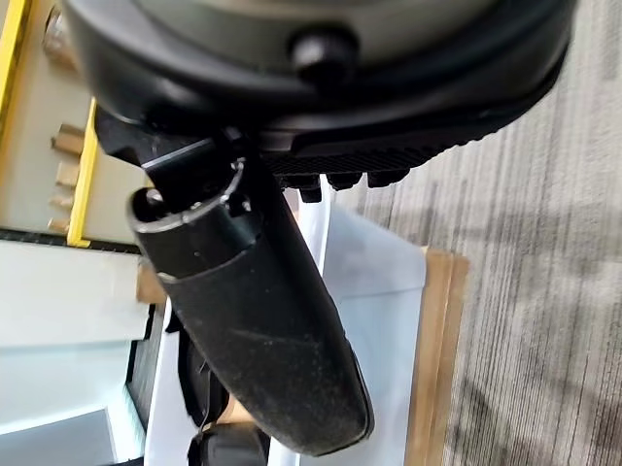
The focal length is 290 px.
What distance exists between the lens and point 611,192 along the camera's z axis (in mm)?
450

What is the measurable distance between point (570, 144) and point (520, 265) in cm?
22.3

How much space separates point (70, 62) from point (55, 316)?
145.7 cm

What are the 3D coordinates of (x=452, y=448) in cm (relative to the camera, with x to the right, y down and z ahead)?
(28.2, 40.1, 57.4)

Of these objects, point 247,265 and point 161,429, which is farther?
point 161,429

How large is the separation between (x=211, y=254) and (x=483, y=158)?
2.255 ft

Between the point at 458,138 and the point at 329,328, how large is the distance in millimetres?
54

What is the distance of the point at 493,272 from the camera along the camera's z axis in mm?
564

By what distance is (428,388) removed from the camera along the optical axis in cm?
53.1

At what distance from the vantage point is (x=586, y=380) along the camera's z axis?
0.444 meters

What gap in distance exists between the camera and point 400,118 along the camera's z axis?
57 millimetres

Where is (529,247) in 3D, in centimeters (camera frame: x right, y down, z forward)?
(39.5, 0.6, 52.4)

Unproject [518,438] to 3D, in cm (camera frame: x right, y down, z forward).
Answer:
(35.9, 33.4, 49.8)

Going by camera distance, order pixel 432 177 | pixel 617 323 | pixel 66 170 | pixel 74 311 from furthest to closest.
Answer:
pixel 74 311, pixel 66 170, pixel 432 177, pixel 617 323

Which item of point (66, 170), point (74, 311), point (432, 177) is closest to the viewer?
point (432, 177)

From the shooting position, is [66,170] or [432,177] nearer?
[432,177]

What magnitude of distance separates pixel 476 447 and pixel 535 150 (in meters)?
0.559

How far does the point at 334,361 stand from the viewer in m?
0.076

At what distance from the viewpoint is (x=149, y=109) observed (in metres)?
0.057

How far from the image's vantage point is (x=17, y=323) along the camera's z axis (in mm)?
1670

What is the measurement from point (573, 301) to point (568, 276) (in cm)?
4.1

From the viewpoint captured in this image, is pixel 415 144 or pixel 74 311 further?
pixel 74 311

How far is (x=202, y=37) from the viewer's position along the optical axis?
50 millimetres
